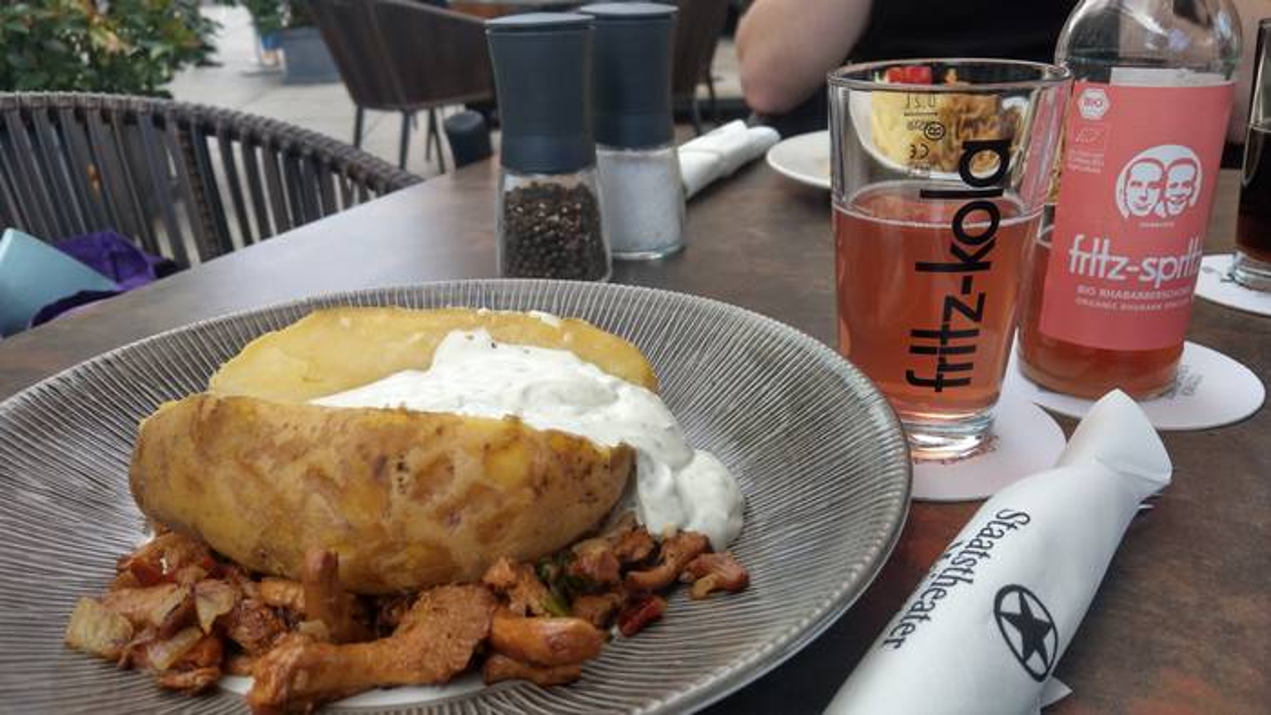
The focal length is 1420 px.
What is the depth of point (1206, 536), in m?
0.436
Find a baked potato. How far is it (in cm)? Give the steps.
Position in the image: (376, 458)
Edge pixels: (133, 461), (630, 450)
Apparent size = √((630 − 133)² + (461 − 450)²) = 497 px
Real size ≈ 14.1 cm
Distance = focal length × real size / apparent size = 1420 × 14.1 / 497 = 40.3 cm
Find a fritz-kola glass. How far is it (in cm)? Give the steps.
Position in the image: (939, 227)
Edge pixels: (925, 456), (950, 60)
Apparent size = √((950 − 925)² + (456 − 60)²) = 397 px
Real size ≈ 13.1 cm
Distance = focal length × real size / apparent size = 1420 × 13.1 / 397 = 46.9 cm
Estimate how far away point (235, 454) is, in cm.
40.4
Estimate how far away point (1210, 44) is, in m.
0.499
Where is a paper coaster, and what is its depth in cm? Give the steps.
Position in the image: (1179, 405)
Edge pixels: (1003, 389), (1266, 391)
Apparent size = √((1266 − 1003)² + (391 − 389)²) = 263 px
Real size ≈ 9.5 cm
Distance = focal length × real size / apparent size = 1420 × 9.5 / 263 = 51.3 cm
